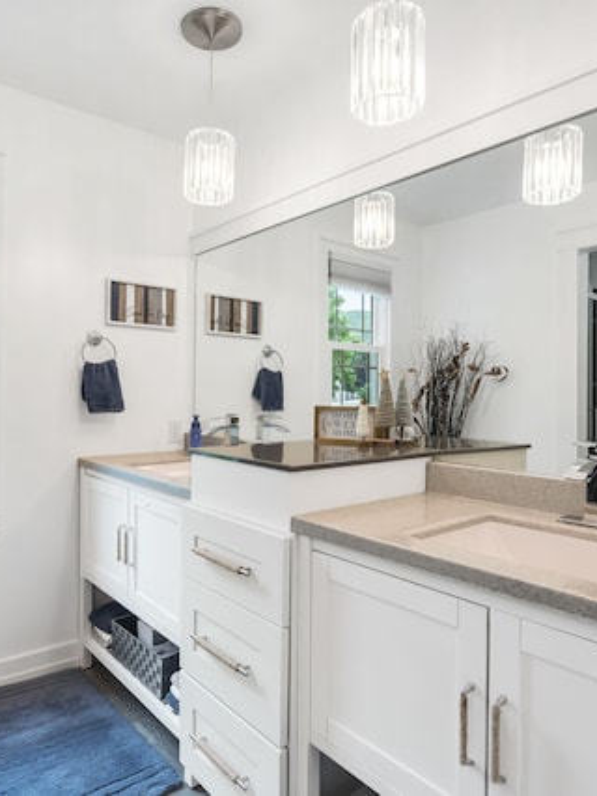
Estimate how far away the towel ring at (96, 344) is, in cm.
246.1
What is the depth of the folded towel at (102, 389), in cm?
240.2
